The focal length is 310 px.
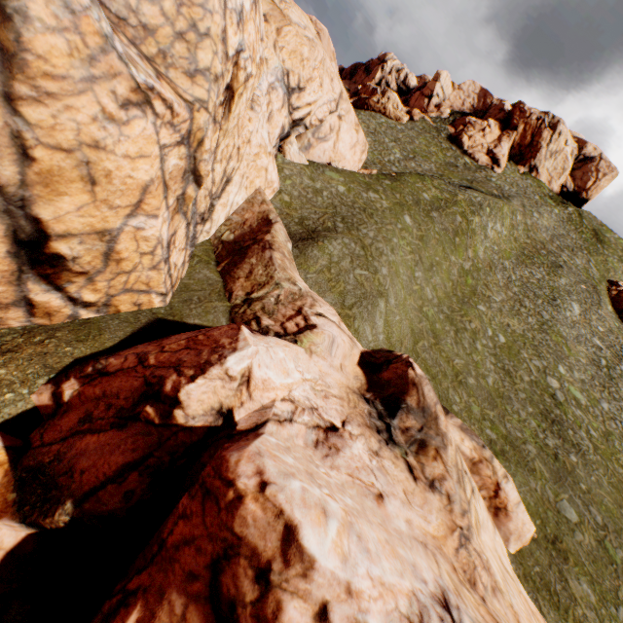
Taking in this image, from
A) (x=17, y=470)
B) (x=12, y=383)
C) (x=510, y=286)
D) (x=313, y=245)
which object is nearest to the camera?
(x=17, y=470)

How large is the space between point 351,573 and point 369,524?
2150 mm

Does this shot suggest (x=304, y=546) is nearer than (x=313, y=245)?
Yes

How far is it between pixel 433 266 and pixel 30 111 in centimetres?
2844

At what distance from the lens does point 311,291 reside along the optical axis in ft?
62.0

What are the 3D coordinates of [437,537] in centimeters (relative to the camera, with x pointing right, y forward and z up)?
(432, 1068, -776)

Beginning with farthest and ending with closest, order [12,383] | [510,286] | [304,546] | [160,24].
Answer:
[510,286]
[12,383]
[160,24]
[304,546]

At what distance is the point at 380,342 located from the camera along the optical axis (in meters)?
20.2

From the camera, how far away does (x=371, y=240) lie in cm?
2391

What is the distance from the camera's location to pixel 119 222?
10852mm

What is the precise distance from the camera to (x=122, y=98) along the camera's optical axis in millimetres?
8633

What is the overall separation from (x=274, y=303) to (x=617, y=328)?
51982 millimetres

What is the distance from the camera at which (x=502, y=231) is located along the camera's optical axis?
42.5m

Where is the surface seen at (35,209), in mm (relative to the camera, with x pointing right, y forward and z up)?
(-7960, 8984, 2934)

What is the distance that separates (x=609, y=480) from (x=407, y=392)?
1980 centimetres

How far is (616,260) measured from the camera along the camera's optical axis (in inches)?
2303

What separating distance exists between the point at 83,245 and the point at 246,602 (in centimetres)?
1115

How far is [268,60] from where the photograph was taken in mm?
20766

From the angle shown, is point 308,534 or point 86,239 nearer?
point 308,534

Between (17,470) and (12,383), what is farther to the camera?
(12,383)

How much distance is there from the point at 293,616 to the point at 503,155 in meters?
75.8

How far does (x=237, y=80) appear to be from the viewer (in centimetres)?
1295

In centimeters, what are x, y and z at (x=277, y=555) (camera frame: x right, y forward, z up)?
(-61, 570, -446)
